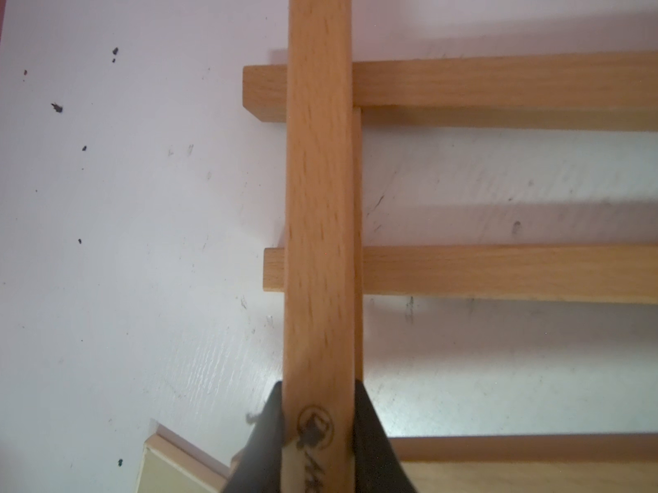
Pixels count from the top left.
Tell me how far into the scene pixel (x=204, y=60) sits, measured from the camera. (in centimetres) 14.5 centimetres.
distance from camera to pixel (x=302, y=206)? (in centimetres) 8.1 centimetres.
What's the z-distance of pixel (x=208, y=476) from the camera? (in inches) 6.3 inches.
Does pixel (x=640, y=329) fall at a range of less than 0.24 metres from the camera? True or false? True.
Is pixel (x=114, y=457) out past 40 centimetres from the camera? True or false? False.
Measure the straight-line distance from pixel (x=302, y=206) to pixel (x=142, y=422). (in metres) 0.185 metres.
